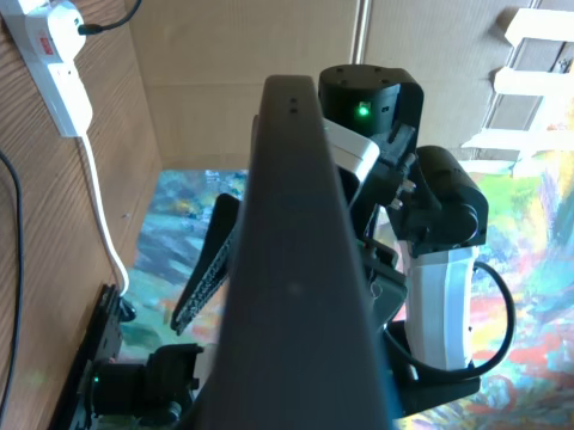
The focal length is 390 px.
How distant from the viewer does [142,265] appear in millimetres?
1146

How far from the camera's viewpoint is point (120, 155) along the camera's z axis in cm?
65.1

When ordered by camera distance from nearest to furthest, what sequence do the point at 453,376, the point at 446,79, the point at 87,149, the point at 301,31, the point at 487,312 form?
the point at 453,376
the point at 87,149
the point at 301,31
the point at 446,79
the point at 487,312

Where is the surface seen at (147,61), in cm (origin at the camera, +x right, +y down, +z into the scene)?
(-27.7, -30.5, 75.1)

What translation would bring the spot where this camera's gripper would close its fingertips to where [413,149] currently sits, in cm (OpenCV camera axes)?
(9.8, -8.1, 19.3)

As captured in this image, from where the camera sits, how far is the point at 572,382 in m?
1.780

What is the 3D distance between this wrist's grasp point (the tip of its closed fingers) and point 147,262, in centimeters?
112.8

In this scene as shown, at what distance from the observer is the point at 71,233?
1.589 ft

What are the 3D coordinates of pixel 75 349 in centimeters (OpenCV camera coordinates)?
(-28.1, 17.9, 49.4)

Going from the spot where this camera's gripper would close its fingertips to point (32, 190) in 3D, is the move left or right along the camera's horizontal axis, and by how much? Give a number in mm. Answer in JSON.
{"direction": "left", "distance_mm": 271}

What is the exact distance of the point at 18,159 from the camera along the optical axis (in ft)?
1.254

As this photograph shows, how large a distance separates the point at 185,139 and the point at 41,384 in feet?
1.916

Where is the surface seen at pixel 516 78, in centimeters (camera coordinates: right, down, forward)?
(47.7, -28.6, 84.3)

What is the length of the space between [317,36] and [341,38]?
0.047 meters

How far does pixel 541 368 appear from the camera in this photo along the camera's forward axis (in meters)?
1.708

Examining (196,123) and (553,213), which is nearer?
(196,123)

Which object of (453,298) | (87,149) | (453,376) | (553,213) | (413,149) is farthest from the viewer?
(553,213)

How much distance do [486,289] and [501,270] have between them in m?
0.090

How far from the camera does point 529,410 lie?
1973mm

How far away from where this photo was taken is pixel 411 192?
0.975 ft

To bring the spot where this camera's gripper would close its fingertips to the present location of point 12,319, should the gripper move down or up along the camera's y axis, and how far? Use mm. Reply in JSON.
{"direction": "down", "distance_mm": 71}

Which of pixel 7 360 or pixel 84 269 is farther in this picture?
pixel 84 269

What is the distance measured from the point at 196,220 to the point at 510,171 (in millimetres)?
813

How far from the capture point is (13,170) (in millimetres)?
370

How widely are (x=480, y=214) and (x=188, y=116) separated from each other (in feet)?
2.226

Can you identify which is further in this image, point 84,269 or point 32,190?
point 84,269

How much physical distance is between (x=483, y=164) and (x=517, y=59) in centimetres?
26.0
